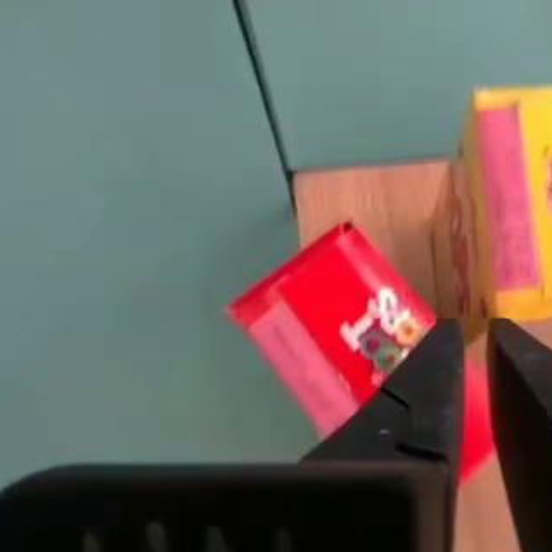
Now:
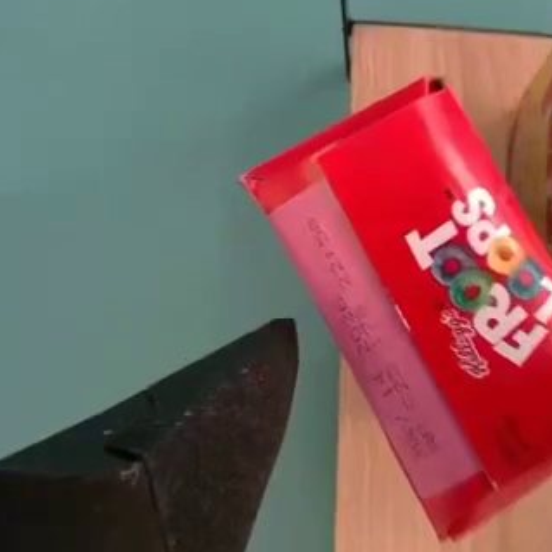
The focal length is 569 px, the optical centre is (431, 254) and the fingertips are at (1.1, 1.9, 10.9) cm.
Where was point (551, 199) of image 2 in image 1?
[457, 283]
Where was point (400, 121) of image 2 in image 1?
[327, 254]
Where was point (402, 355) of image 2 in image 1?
[348, 408]
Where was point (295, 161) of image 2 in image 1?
[261, 291]
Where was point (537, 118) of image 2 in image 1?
[443, 224]
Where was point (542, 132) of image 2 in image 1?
[446, 235]
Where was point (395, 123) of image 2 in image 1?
[324, 256]
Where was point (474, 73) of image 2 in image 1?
[396, 196]
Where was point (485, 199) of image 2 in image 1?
[389, 295]
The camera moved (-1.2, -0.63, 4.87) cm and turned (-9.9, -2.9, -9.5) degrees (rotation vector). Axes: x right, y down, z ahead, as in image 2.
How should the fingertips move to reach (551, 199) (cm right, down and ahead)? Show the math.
Same point in image 1: (457, 283)
Lens distortion: small
Without the rotation = (457, 283) rotated by (9.9, 2.9, 9.5) degrees = (489, 191)
Parallax in x = 489 - 551 = -62 px
Pixels from centre = 489 - 431 = 58 px
Depth = (focal length · move right - pixels from centre · move ahead) / parallax = (569 · (-1.2) - 58 · 4.87) / (-62) = (-682.8 - 282.46) / (-62) = -965.26 / (-62) = 15.6 cm
Right of the camera = (x - centre x) · depth / focal length = (551 - 431) · 15.6 / 569 = 3.3 cm
Down from the camera = (y - centre y) · depth / focal length = (199 - 254) · 15.6 / 569 = -1.5 cm
Offset = (right, down, depth) - fingertips = (3.3, -1.5, 15.6) - (1.1, 1.9, 10.9) = (2.2, -3.4, 4.7) cm
Is that point where the fingertips would close? no
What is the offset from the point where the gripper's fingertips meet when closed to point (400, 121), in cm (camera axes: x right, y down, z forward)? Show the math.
Same point in image 1: (327, 254)
Lens distortion: small
Without the rotation = (327, 254) rotated by (9.9, 2.9, 9.5) degrees = (365, 140)
Parallax in x = 365 - 400 = -35 px
Pixels from centre = 365 - 431 = -66 px
Depth = (focal length · move right - pixels from centre · move ahead) / parallax = (569 · (-1.2) - (-66) · 4.87) / (-35) = (-682.8 - (-321.42)) / (-35) = -361.38 / (-35) = 10.3 cm
Right of the camera = (x - centre x) · depth / focal length = (400 - 431) · 10.3 / 569 = -0.6 cm
Down from the camera = (y - centre y) · depth / focal length = (121 - 254) · 10.3 / 569 = -2.4 cm
Offset = (right, down, depth) - fingertips = (-0.6, -2.4, 10.3) - (1.1, 1.9, 10.9) = (-1.7, -4.3, -0.6) cm
Is that point where the fingertips would close? no
